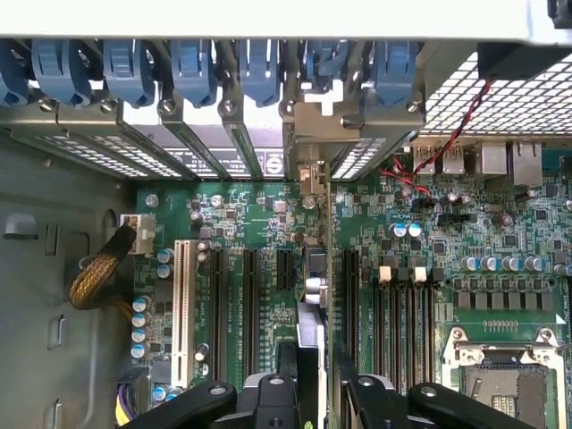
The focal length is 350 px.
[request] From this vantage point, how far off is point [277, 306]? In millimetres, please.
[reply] It's roughly 220 millimetres from the lens.
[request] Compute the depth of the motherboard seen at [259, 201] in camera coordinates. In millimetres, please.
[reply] That's 226 millimetres.
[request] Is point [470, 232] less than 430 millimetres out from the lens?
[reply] yes
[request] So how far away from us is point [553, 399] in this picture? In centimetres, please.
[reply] The depth is 21.5 centimetres.
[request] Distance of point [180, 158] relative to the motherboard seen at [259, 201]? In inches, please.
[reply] My estimate is 2.7 inches.
